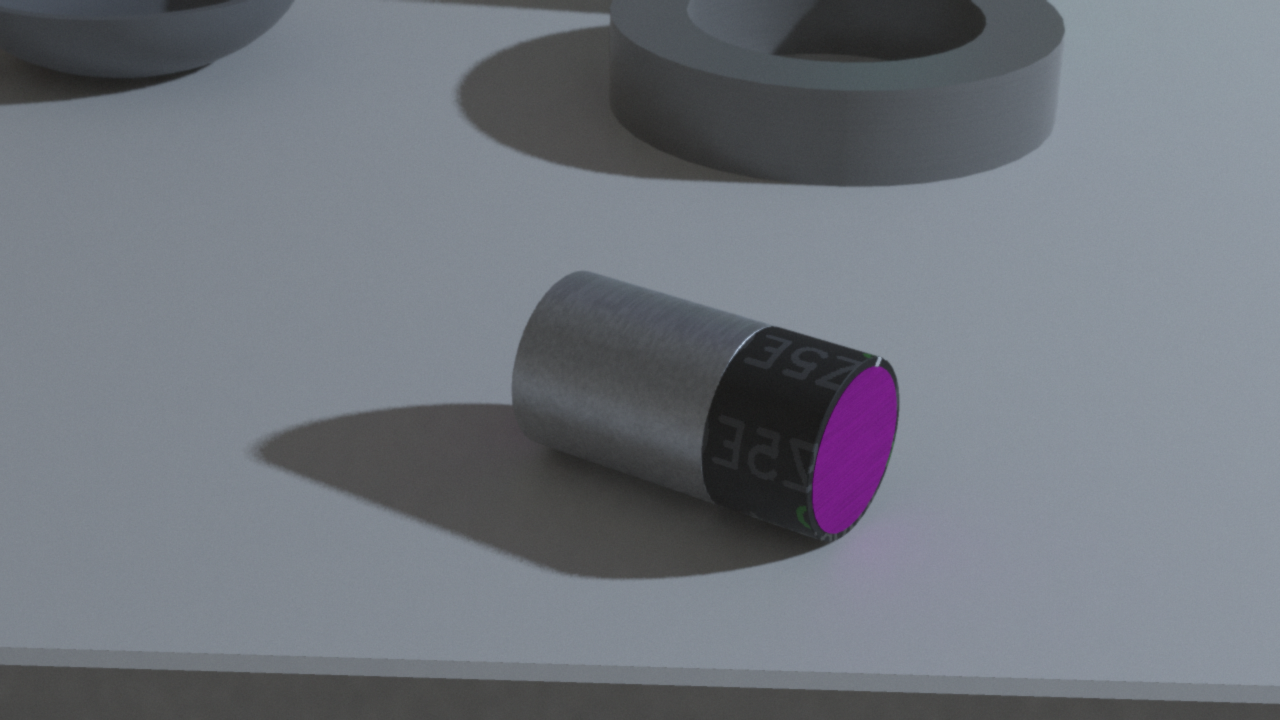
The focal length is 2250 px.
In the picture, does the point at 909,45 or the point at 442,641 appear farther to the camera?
the point at 909,45

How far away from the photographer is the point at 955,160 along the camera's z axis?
0.537m

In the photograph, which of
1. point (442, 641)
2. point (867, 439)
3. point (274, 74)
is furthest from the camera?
point (274, 74)

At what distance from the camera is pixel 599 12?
64.7 centimetres

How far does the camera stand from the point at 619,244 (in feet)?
1.643

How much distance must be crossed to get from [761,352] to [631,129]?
0.189m

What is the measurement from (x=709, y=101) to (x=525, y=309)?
92 millimetres

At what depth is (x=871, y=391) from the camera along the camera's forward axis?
1.257ft

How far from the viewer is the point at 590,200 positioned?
1.716ft

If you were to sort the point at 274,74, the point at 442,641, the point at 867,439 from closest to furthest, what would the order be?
the point at 442,641
the point at 867,439
the point at 274,74

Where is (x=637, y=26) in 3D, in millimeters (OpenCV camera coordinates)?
(-1, -83, 561)

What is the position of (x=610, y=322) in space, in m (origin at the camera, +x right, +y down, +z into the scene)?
(-0.005, -0.007, 0.394)

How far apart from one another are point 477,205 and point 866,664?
19.7 centimetres

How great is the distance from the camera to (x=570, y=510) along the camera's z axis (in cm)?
39.7

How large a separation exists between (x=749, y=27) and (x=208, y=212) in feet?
0.556

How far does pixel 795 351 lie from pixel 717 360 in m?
0.013

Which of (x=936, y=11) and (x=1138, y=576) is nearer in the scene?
(x=1138, y=576)

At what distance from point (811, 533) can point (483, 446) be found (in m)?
0.070

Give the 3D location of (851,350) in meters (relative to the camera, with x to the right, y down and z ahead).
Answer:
(0.036, -0.002, 0.383)

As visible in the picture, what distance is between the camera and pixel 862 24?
0.613 m

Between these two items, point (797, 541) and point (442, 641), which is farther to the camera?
point (797, 541)

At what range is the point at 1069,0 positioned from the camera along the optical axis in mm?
666

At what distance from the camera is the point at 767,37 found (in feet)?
2.011
